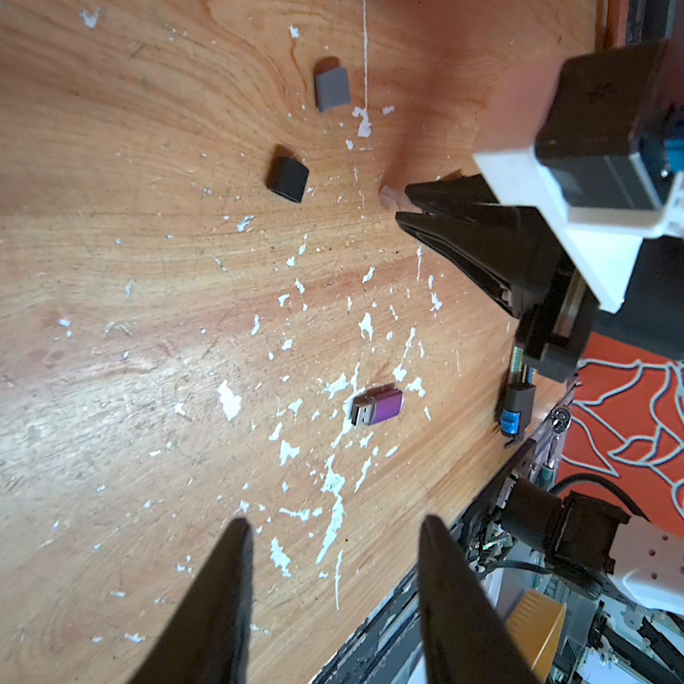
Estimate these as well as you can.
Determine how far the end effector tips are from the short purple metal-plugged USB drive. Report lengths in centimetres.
~19.1 centimetres

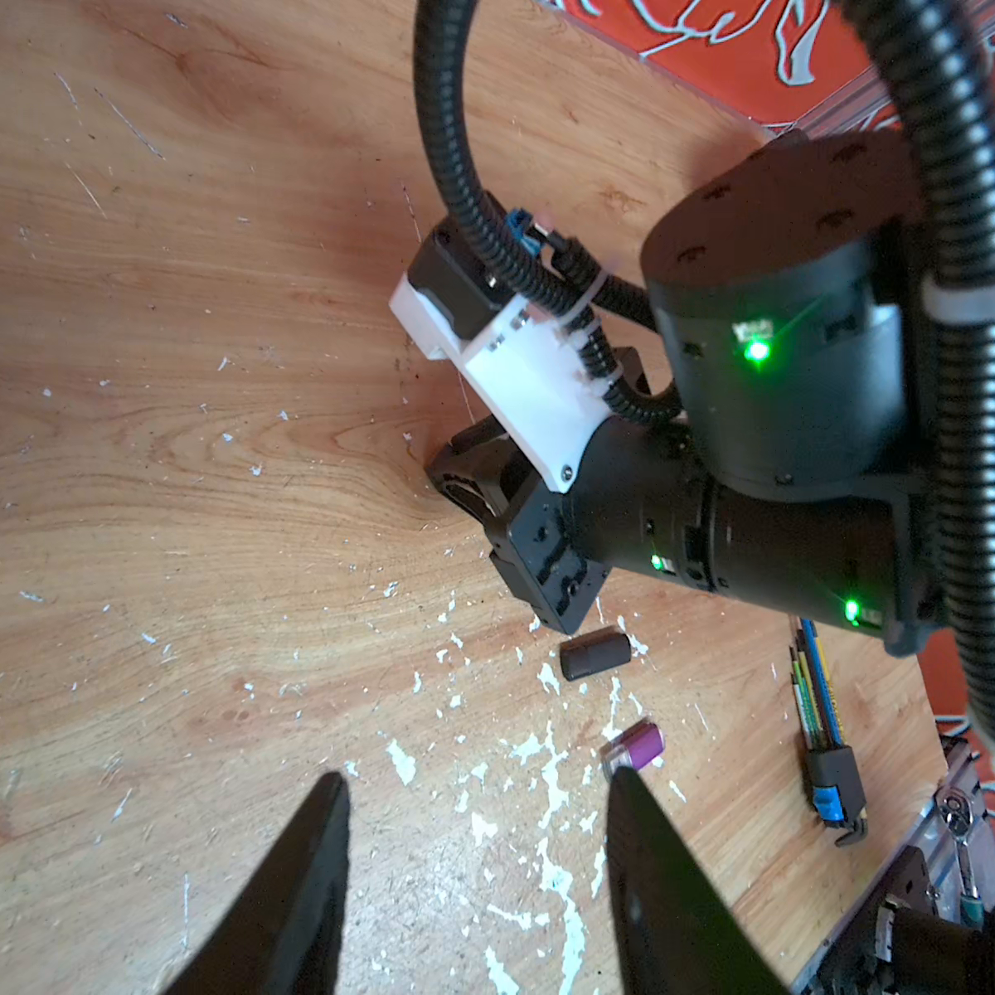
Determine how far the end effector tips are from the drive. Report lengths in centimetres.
~27.9 centimetres

